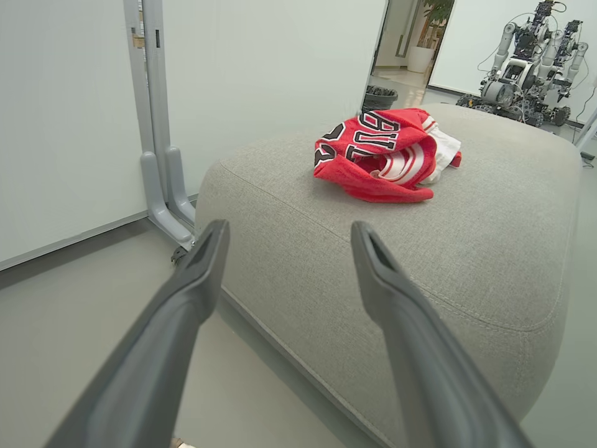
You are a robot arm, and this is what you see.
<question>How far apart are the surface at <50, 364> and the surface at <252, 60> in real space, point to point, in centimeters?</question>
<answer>Best guess: 86.5 cm.</answer>
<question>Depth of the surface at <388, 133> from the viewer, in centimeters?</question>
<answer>Close to 41.1 cm.</answer>
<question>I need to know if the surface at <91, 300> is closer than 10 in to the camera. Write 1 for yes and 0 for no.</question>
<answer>0</answer>
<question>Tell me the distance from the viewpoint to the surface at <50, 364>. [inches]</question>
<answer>Roughly 20.2 in from the viewpoint.</answer>
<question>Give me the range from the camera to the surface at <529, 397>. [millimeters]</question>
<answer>I'd estimate 325 mm.</answer>
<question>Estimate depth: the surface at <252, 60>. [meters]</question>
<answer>It's 0.851 m away.</answer>
